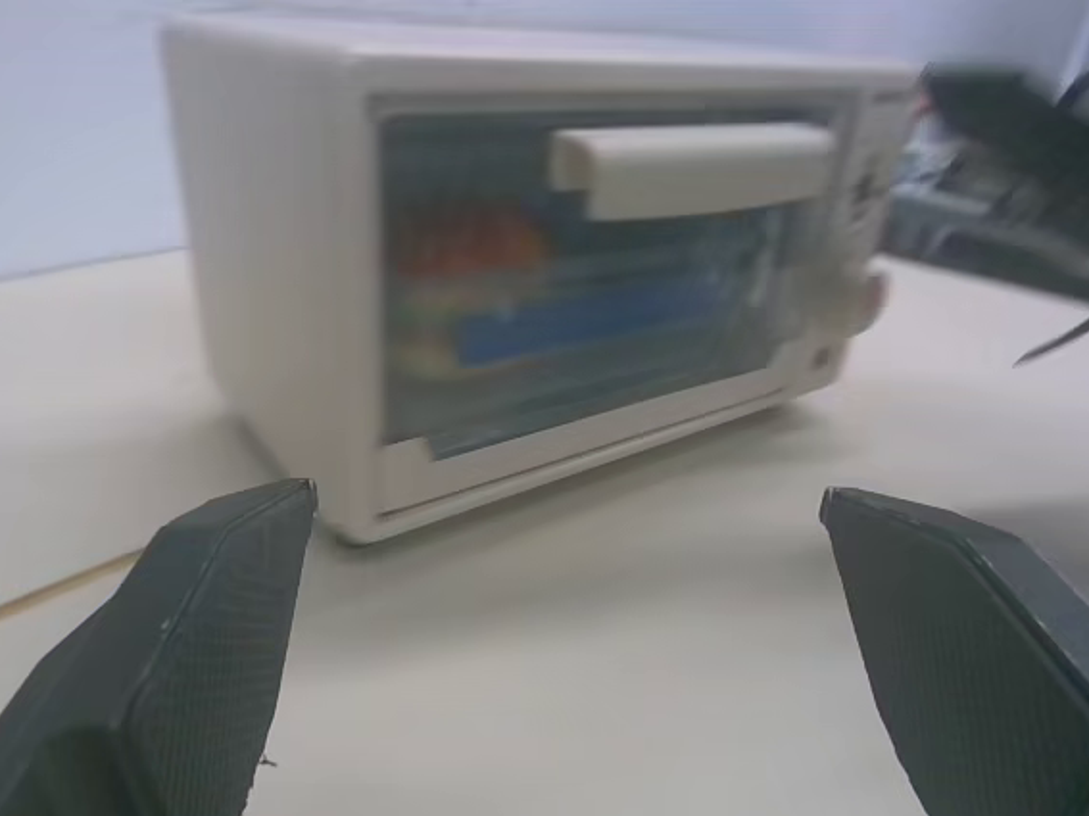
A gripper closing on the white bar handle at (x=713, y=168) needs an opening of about 2.9 cm.
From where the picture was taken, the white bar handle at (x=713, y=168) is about 26.3 cm away.
